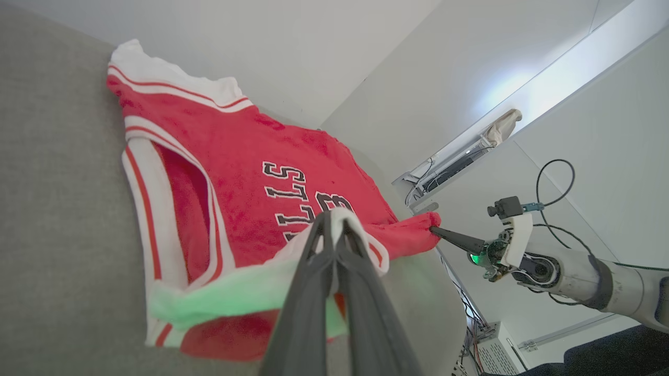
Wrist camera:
Input: camera to the spot at column 79, row 234 distance pls
(Unit: cm)
Output: 14.2
Input: camera to the spot at column 442, row 329 distance pls
(Unit: cm)
Output: 39.4
Input: camera to the spot at column 161, row 303 distance pls
(Unit: cm)
Output: 14.5
Input: camera to the spot at column 124, row 351 distance pls
(Unit: cm)
Output: 12.7
Input: camera to the spot at column 188, row 296 distance pls
(Unit: cm)
Output: 14.2
Input: camera to the spot at column 179, row 60 distance pls
(Unit: cm)
Output: 46.5
